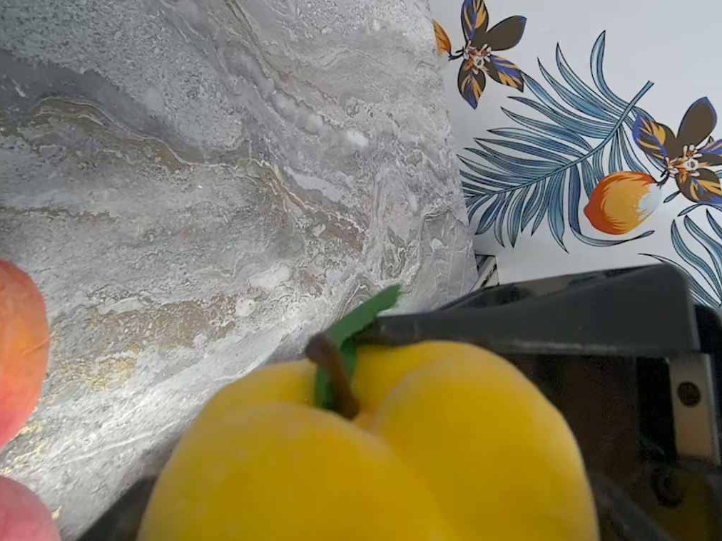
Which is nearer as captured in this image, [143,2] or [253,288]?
[143,2]

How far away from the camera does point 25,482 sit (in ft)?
0.757

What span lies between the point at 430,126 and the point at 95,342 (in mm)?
403

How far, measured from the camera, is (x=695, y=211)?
0.540m

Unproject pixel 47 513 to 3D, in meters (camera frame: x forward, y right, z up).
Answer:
(0.190, -0.118, -0.085)

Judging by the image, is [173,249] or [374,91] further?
[374,91]

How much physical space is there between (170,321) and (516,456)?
9.86 inches

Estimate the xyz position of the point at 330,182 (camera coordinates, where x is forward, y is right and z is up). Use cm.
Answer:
(39.5, -2.5, 7.0)

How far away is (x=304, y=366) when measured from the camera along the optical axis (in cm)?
8.9

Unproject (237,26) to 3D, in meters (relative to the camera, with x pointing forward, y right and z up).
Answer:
(0.312, -0.082, 0.154)

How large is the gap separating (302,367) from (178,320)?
222 millimetres

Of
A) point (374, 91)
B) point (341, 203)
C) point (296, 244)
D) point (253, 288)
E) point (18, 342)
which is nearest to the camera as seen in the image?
point (18, 342)

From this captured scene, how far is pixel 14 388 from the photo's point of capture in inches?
6.65

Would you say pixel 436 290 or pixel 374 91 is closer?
pixel 374 91

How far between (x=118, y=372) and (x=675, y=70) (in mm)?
579

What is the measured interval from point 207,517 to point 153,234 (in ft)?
0.766

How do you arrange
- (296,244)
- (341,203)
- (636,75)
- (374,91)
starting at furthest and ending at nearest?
1. (636,75)
2. (374,91)
3. (341,203)
4. (296,244)

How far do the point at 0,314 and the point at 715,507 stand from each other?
8.38 inches

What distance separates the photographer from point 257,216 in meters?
0.334

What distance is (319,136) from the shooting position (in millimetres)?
383

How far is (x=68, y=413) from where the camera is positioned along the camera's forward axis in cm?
24.3

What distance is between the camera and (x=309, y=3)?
1.207 feet

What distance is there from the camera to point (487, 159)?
65.0 centimetres
